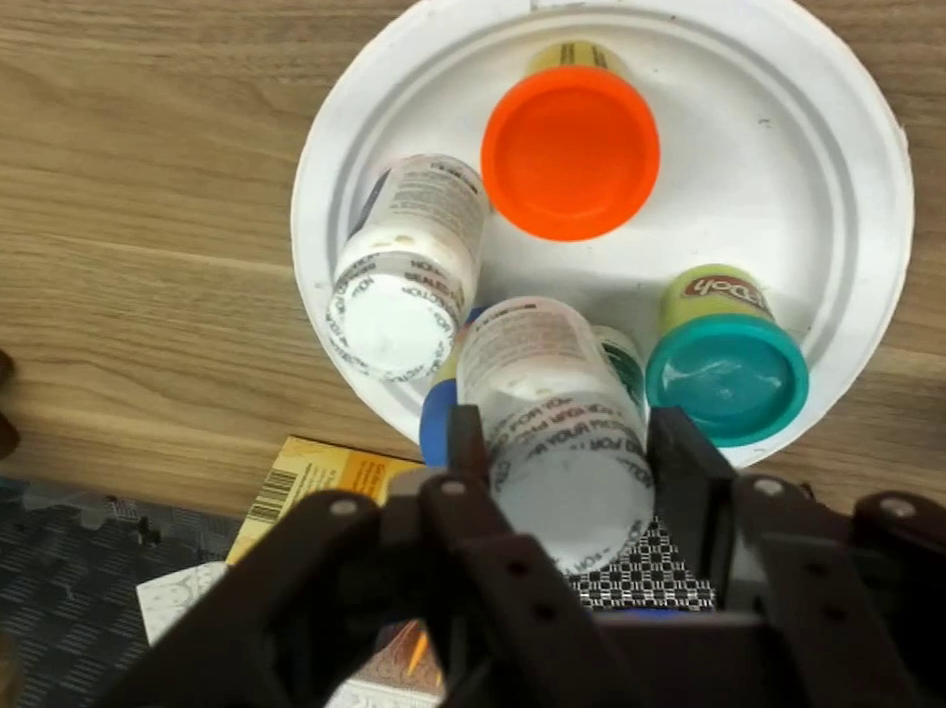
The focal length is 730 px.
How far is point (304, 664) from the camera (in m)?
0.100
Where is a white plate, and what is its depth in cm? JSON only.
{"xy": [777, 199], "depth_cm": 25.7}
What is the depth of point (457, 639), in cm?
10.5
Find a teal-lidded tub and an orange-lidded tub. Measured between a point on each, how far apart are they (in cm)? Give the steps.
Teal-lidded tub: pixel (728, 377), depth ≈ 24.1 cm
Orange-lidded tub: pixel (571, 153), depth ≈ 21.0 cm
Offset in the image plane ≈ 8.7 cm
Depth offset = 24.1 − 21.0 = 3.1 cm
Distance = √(offset in the image plane² + depth offset²) = √(8.7² + 3.1²) = 9.2 cm
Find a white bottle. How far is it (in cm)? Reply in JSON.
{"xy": [417, 249], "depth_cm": 21.8}
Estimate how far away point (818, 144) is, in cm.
23.4
